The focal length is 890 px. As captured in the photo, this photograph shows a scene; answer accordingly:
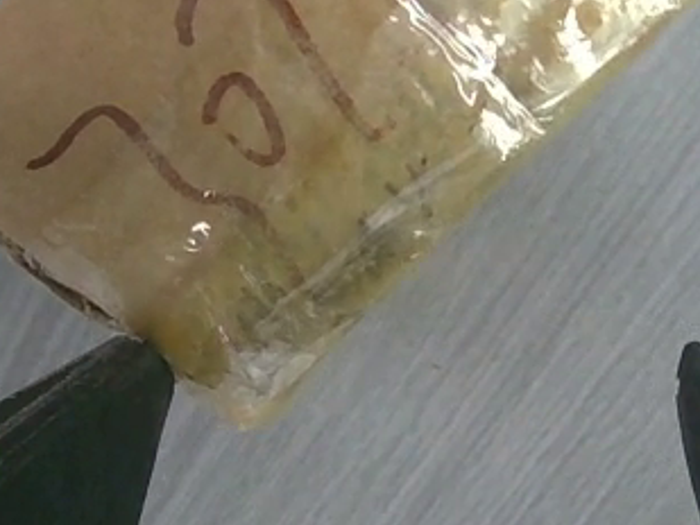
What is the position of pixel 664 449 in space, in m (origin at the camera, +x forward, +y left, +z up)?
(0.240, -0.087, -0.052)

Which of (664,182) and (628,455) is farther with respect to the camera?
(628,455)

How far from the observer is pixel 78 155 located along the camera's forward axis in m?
0.134

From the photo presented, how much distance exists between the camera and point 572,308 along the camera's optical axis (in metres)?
0.225

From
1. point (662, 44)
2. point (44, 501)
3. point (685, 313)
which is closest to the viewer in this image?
point (44, 501)

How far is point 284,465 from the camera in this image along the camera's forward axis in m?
0.244

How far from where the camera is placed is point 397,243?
137 mm

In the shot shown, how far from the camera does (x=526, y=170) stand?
0.212 meters

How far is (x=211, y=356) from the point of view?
14.4 cm

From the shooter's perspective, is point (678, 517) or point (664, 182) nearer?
point (664, 182)

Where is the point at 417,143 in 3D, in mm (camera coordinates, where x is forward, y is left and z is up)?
(131, -10, 18)

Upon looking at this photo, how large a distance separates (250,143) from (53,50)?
0.098ft

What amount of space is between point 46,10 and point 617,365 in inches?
6.51

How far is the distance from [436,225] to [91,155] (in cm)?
5.2

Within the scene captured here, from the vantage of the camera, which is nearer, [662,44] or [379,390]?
[662,44]

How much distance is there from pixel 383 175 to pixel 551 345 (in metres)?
0.112

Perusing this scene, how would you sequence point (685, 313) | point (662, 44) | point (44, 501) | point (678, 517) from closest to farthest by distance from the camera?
point (44, 501) → point (662, 44) → point (685, 313) → point (678, 517)

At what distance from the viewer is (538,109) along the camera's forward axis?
0.131m

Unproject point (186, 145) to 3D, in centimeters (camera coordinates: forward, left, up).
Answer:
(13.3, 2.4, 1.7)

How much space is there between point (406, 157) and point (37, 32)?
0.055m

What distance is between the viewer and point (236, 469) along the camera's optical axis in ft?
0.802

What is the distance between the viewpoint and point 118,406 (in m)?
0.131
